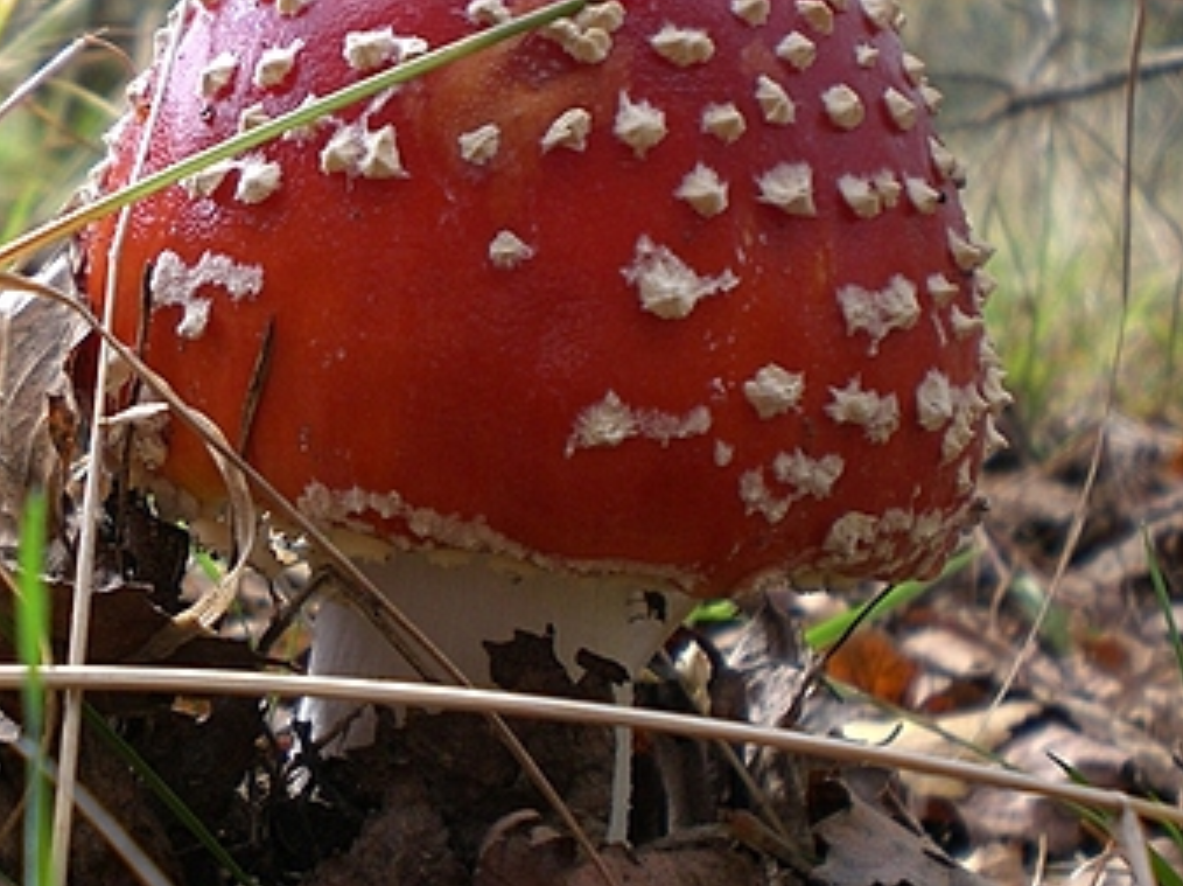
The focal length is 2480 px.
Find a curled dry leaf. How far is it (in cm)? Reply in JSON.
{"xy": [22, 390], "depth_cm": 25.0}
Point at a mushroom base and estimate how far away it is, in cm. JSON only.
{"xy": [477, 625], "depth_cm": 24.5}
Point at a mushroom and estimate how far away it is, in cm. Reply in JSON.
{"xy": [558, 243], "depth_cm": 21.8}
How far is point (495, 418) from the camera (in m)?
0.22
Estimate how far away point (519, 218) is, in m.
0.22
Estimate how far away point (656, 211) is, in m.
0.22
